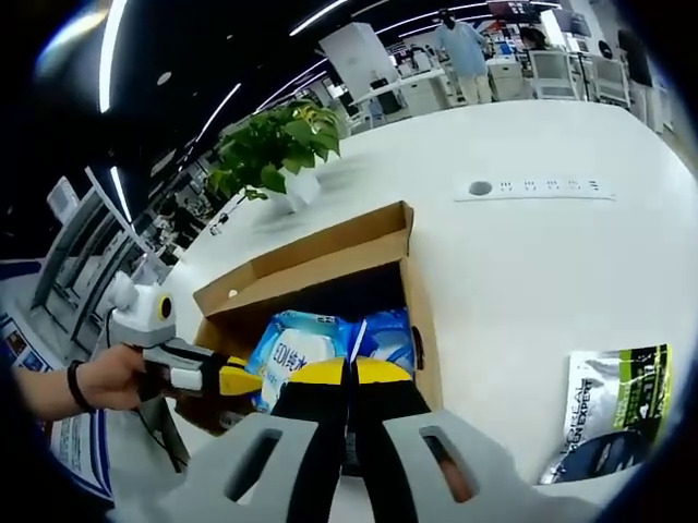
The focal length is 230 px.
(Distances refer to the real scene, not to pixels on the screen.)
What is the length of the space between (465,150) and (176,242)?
5.461 metres

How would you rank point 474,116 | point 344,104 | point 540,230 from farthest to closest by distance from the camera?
point 344,104 → point 474,116 → point 540,230

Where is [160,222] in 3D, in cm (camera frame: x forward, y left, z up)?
(389.1, 432.2, 80.0)

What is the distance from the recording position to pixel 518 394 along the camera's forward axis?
0.127 m

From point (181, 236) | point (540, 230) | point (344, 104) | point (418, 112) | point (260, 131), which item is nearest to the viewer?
point (540, 230)

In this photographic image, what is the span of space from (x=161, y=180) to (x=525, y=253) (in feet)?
22.023

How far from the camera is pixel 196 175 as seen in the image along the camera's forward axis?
4758mm

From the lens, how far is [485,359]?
0.167m

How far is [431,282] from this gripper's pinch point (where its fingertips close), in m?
0.156

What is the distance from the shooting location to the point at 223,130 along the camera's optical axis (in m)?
4.603

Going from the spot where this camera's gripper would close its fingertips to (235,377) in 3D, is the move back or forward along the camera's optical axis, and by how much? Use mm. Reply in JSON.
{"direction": "forward", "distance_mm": 47}

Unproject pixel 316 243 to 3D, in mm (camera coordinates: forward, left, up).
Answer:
(360, 53, 23)

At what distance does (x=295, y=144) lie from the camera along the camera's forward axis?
18.83 inches

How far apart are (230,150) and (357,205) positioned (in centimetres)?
31.0

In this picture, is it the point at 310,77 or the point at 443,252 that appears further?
the point at 310,77

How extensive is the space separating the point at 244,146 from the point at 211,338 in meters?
0.388

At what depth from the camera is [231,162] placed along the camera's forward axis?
1.465 ft

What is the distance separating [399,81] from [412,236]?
339.6 centimetres

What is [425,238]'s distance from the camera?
0.310 metres

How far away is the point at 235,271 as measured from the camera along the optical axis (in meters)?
0.368

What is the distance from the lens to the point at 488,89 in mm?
1587

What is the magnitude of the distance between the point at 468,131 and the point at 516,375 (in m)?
0.574

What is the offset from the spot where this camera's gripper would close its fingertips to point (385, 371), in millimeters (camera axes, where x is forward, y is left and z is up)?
(-34, -5, 4)

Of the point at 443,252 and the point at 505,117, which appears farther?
the point at 505,117

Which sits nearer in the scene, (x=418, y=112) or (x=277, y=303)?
(x=277, y=303)

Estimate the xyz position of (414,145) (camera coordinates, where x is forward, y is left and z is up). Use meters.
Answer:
(0.553, -0.175, 0.305)

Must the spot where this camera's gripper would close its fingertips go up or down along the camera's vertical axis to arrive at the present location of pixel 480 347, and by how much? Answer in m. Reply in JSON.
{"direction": "down", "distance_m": 0.028}
